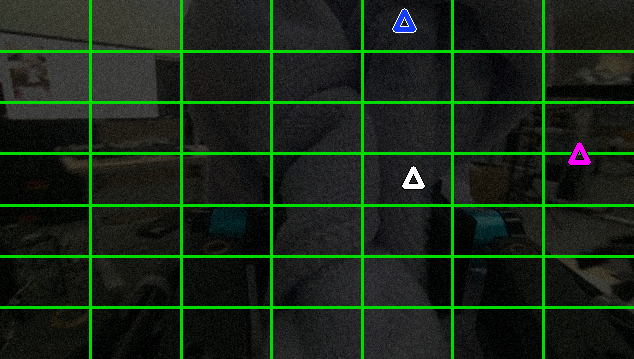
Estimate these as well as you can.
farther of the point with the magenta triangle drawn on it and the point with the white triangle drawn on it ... point with the magenta triangle drawn on it
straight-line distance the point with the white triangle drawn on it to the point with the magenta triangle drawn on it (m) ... 4.0
